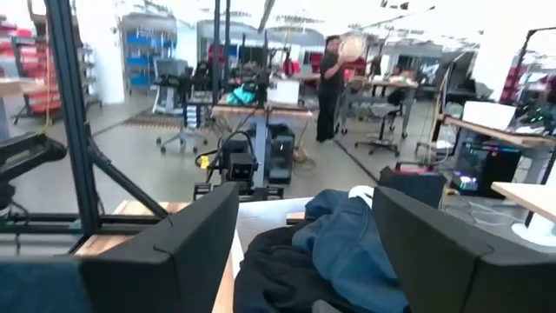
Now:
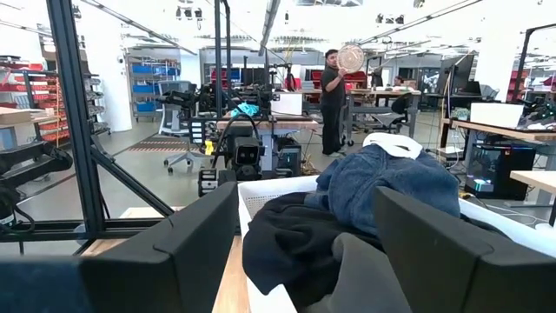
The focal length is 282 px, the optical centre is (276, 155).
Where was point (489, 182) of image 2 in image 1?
[474, 180]
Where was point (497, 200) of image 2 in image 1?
[479, 198]
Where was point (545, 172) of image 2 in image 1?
[524, 185]
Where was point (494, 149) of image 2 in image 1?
[482, 150]
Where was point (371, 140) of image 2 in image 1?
[355, 191]
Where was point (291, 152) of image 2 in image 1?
[285, 140]
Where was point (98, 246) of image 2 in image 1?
[94, 242]
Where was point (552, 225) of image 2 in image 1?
[527, 226]
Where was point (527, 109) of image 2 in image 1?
[519, 110]
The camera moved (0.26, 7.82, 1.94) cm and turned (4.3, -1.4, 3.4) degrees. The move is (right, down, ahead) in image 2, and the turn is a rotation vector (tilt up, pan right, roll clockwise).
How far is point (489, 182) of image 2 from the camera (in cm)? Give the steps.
In image 1: (474, 180)
Lens distortion: small
With the camera's turn undone = (474, 180) rotated by (-4.3, 1.4, -3.4) degrees = (488, 190)
Shift in y = 190 - 182 = 8 px, too small to triangulate
Estimated depth ≈ 292.4 cm
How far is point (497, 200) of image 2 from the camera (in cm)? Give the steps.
In image 1: (479, 198)
Lens distortion: small
With the camera's turn undone = (479, 198) rotated by (-4.3, 1.4, -3.4) degrees = (495, 208)
Shift in y = 208 - 200 = 8 px, too small to triangulate
Estimated depth ≈ 283.9 cm
